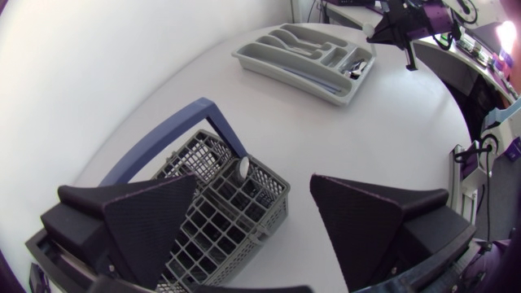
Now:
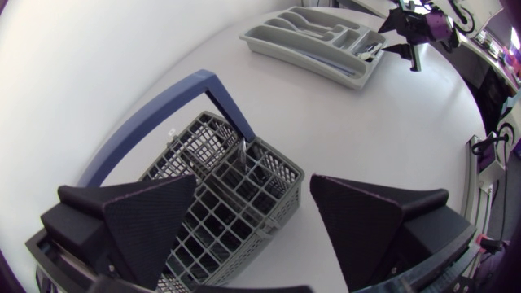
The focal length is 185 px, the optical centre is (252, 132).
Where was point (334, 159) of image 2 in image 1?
[319, 172]
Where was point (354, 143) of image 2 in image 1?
[338, 157]
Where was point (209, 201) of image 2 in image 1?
[207, 211]
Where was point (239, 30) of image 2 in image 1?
[232, 47]
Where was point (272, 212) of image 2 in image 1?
[262, 220]
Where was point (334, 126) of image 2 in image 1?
[319, 142]
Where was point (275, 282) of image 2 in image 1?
[267, 285]
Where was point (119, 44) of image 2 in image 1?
[115, 56]
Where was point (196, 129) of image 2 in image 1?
[193, 146]
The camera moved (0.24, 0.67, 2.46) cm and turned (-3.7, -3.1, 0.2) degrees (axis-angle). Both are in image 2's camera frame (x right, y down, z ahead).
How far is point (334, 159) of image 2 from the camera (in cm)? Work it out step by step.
Match in image 1: (319, 172)
Lens distortion: too large to triangulate
Estimated depth ≈ 27.3 cm
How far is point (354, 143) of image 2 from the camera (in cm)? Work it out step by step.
Match in image 1: (338, 157)
Lens distortion: too large to triangulate
Estimated depth ≈ 27.8 cm
